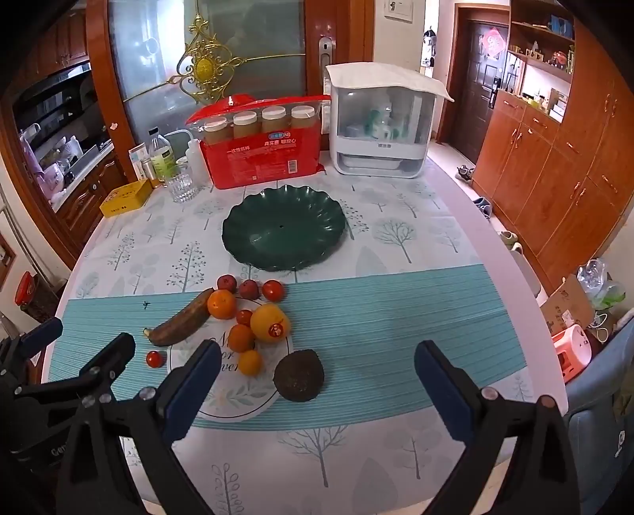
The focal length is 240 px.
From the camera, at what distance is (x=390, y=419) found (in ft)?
0.868

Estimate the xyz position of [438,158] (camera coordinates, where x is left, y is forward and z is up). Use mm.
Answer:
(-1368, 2297, 1298)

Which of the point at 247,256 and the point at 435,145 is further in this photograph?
the point at 435,145

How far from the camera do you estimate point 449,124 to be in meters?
2.466

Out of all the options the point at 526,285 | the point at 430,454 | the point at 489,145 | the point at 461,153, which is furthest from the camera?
the point at 461,153

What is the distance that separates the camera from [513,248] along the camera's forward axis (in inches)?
52.79

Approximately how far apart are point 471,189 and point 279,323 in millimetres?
2378

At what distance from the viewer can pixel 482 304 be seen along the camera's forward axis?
36.3 cm

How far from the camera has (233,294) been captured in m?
0.354

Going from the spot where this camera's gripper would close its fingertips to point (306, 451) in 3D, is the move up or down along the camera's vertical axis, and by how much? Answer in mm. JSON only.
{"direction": "down", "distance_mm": 187}

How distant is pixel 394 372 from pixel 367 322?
0.087 metres

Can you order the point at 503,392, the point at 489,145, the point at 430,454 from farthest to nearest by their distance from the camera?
the point at 489,145
the point at 503,392
the point at 430,454

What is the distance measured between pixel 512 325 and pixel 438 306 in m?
0.166

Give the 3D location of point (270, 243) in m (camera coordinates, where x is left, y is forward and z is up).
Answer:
(0.090, 0.448, 0.055)

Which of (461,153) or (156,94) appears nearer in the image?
(156,94)

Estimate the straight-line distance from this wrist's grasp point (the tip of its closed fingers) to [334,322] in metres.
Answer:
0.231

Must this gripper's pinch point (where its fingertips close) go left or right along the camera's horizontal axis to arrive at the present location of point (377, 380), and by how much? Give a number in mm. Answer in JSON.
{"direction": "right", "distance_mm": 80}

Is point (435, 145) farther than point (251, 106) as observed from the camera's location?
Yes

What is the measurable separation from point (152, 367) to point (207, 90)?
727 millimetres

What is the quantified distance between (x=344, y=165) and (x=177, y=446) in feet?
2.264

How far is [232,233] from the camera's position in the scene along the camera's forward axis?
0.451 meters

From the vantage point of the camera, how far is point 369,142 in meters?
0.505

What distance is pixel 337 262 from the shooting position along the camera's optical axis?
424 mm

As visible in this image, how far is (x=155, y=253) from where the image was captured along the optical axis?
447 millimetres

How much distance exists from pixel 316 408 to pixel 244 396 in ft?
0.318

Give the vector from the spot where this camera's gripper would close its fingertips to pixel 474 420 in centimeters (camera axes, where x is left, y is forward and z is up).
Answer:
(-5.2, -7.1, -1.4)

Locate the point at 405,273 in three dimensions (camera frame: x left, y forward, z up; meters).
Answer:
(-0.155, 0.407, -0.002)
